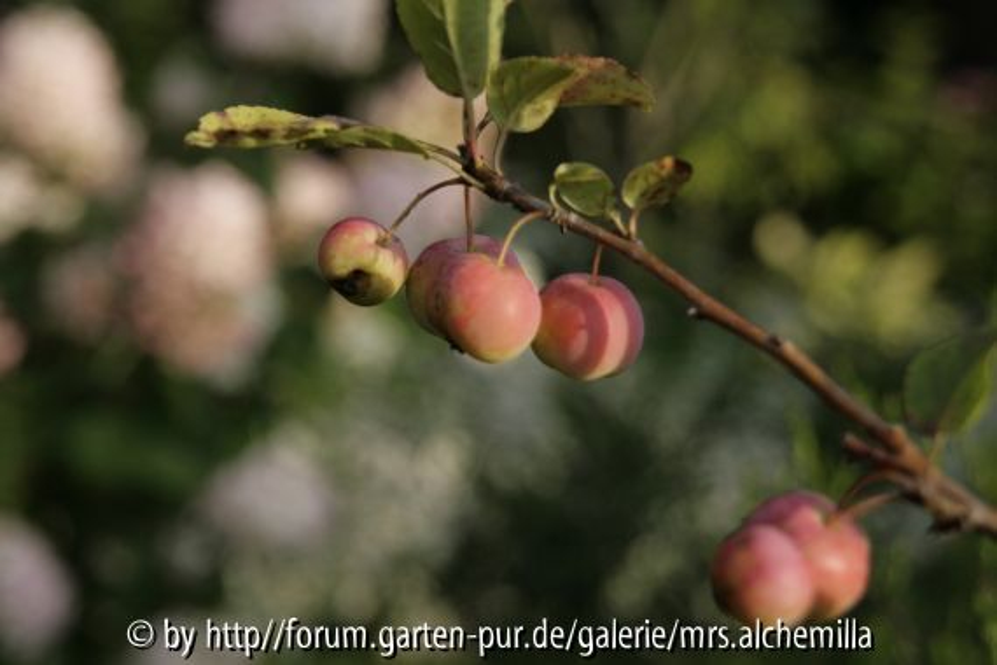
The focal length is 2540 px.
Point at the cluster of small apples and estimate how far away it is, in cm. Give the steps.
Pixel: (487, 298)
Endpoints: (319, 249), (641, 343)
Apparent size = sqrt((641 - 319)^2 + (343 - 249)^2) = 335 px
Actual size: about 7.5 cm
Distance = focal length * actual size / apparent size = 2540 * 7.5 / 335 = 56.9 cm
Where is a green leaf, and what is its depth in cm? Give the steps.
Pixel: (292, 132)
Endpoints: (188, 133), (422, 144)
Apparent size = sqrt((422 - 188)^2 + (144 - 133)^2) = 234 px
Actual size: about 5.0 cm
Distance = focal length * actual size / apparent size = 2540 * 5.0 / 234 = 54.3 cm
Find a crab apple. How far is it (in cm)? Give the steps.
Pixel: (822, 548)
Endpoints: (786, 494), (857, 601)
Apparent size = sqrt((857 - 786)^2 + (601 - 494)^2) = 128 px
Actual size: about 3.1 cm
Distance = focal length * actual size / apparent size = 2540 * 3.1 / 128 = 61.5 cm
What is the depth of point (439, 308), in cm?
56.2
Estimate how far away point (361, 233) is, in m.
0.56
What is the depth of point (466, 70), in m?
0.56
